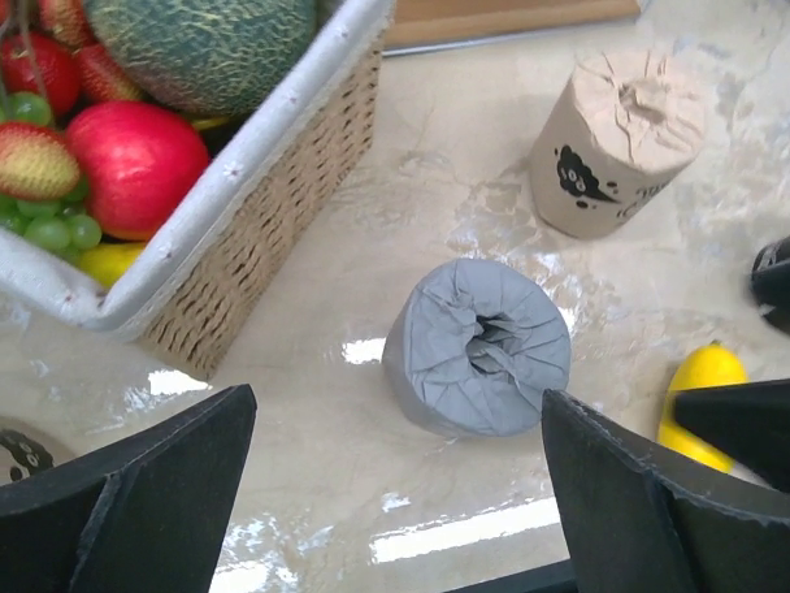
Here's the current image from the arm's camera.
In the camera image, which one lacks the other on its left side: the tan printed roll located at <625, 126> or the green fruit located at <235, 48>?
the green fruit
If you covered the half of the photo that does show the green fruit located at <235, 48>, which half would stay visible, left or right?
right
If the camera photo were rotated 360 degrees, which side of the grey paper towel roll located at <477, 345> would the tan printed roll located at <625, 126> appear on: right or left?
right
